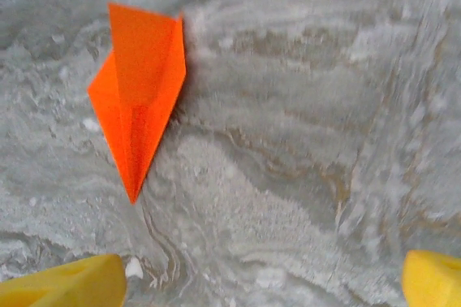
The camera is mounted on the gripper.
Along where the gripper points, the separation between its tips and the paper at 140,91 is 24 cm.
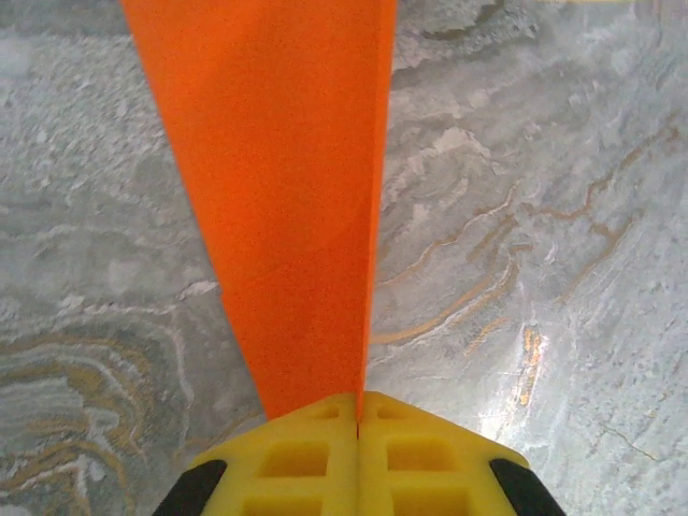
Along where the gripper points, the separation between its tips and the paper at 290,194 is 5 cm.
